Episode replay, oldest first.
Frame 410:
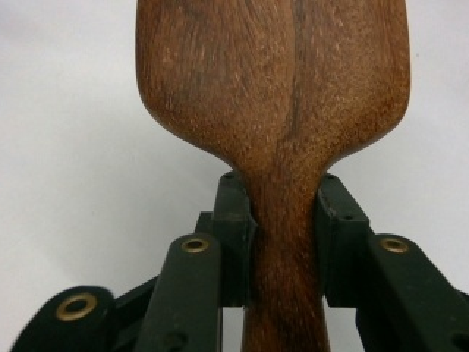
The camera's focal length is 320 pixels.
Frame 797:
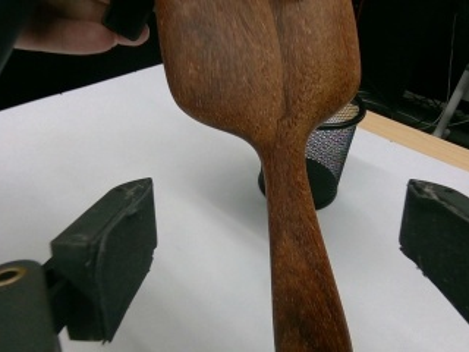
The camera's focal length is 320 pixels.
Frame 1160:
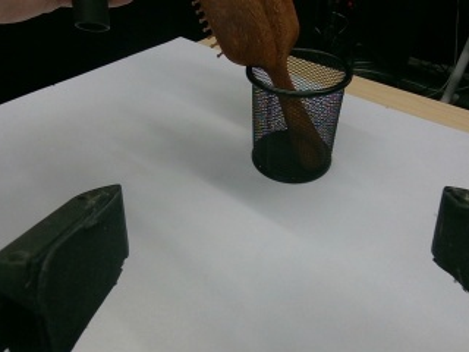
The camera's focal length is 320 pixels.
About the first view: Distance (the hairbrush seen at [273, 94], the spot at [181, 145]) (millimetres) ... 128
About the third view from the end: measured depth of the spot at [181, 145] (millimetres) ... 200
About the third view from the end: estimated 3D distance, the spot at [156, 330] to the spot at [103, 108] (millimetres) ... 191
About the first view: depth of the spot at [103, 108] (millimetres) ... 211
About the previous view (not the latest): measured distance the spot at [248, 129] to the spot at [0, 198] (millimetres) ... 299
